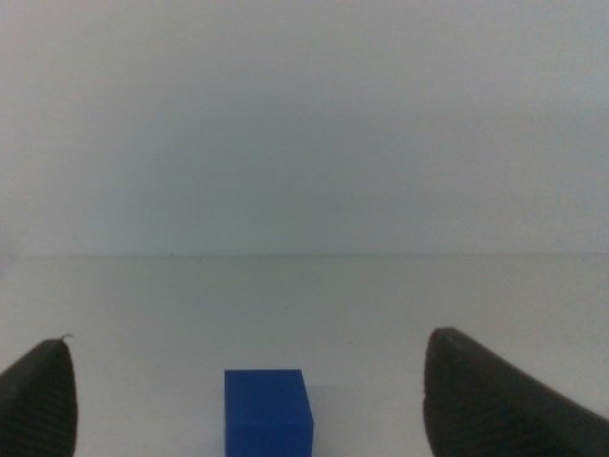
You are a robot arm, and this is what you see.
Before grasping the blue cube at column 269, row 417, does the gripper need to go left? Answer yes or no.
no
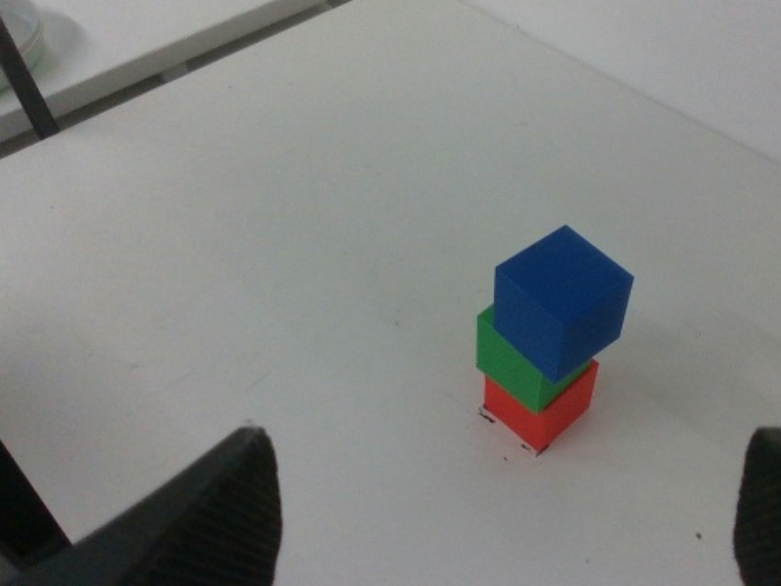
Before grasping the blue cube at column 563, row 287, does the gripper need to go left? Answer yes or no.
no
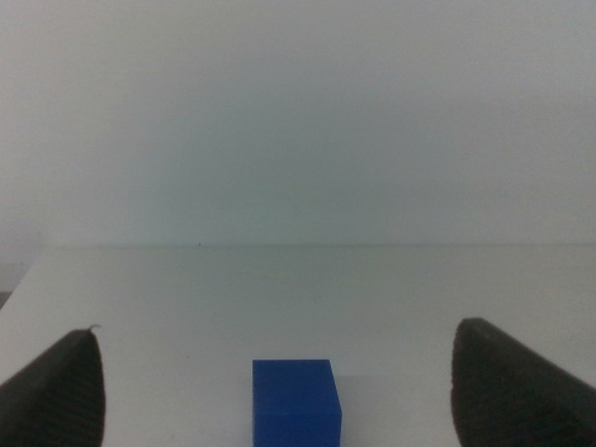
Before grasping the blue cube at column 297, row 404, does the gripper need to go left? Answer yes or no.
no
